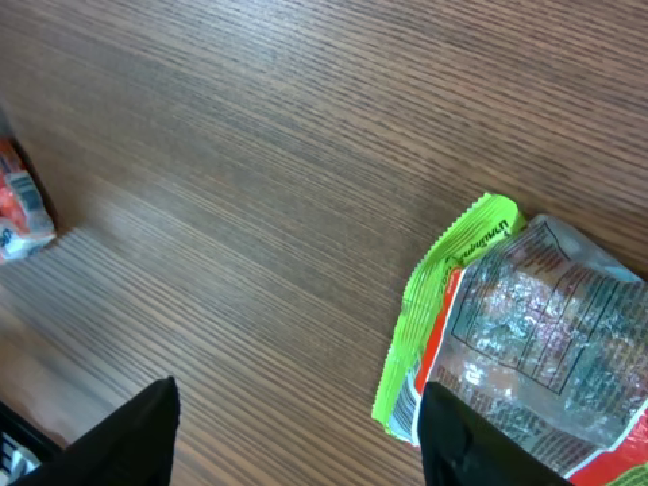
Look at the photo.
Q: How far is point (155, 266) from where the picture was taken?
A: about 27.0 cm
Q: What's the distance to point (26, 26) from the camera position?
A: about 25.2 cm
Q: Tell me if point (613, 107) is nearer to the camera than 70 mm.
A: no
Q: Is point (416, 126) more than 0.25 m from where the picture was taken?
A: no
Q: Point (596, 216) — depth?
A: about 17.9 cm
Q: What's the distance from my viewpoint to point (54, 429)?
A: about 37.2 cm
